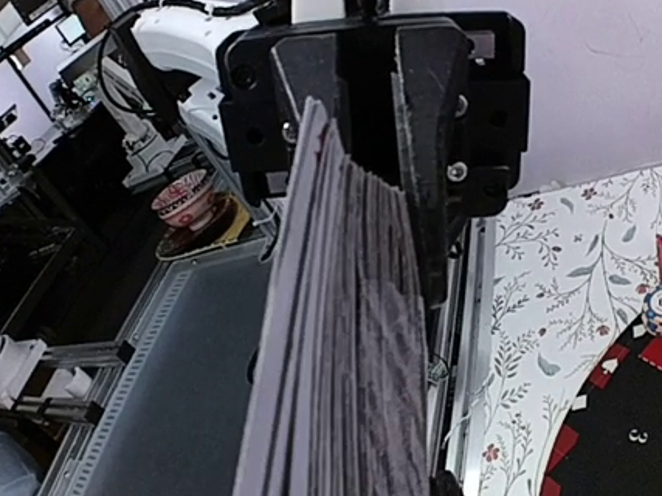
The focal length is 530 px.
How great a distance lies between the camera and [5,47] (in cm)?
320.9

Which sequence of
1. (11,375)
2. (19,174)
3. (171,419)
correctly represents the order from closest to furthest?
1. (171,419)
2. (11,375)
3. (19,174)

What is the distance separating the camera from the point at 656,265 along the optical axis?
42.7 cm

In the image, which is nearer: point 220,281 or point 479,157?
point 479,157

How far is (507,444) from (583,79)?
0.41 meters

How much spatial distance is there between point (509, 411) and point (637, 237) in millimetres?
218

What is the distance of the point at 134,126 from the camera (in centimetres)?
123.8

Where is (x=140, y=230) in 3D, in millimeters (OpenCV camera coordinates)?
(-1296, -111, 3439)

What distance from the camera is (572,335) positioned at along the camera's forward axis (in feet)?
1.41

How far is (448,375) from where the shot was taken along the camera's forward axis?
0.47m

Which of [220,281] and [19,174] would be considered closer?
[220,281]

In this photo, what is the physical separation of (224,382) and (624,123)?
57.6cm

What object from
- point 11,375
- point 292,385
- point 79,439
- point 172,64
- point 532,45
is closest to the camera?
point 292,385

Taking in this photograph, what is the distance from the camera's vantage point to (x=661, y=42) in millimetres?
469

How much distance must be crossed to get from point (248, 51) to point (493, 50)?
0.262ft

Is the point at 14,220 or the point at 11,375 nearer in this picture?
the point at 11,375

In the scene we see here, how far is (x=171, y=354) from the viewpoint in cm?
72.4

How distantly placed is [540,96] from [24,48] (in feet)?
13.03

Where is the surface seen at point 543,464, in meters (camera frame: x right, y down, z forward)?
(0.160, 0.169, 0.362)

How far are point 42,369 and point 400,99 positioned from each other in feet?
3.22

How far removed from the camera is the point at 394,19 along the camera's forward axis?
0.491 ft

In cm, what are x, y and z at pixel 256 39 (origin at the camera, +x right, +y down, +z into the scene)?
(-2.3, -6.1, 14.6)

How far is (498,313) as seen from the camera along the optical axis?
492 millimetres
